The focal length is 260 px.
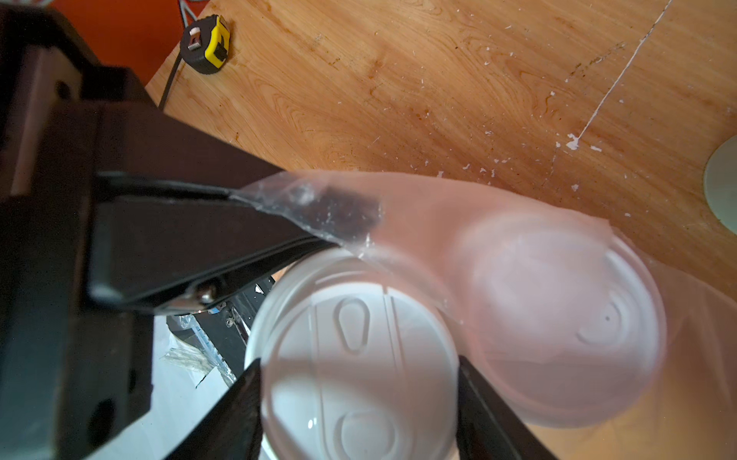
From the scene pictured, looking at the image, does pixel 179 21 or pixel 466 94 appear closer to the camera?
pixel 466 94

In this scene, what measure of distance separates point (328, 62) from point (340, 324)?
14.64 inches

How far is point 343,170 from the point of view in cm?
33.8

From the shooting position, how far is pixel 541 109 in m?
0.285

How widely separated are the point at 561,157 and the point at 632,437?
0.823ft

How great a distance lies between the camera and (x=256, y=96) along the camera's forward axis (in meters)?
0.389

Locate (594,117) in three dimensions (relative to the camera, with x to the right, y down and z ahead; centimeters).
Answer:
(24.6, -10.5, 27.1)

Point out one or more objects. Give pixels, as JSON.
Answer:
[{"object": "bag", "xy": [438, 207]}]

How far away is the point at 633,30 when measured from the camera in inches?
10.70

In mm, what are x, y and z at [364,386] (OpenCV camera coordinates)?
(1, 49, 84)

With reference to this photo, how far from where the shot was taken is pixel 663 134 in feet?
0.832

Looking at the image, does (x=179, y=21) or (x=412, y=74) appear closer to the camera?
(x=412, y=74)

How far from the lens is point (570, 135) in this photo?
27.5cm

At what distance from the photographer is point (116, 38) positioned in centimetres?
42.3

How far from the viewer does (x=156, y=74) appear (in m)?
0.452

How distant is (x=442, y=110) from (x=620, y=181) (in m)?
0.192

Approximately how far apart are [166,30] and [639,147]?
710 millimetres
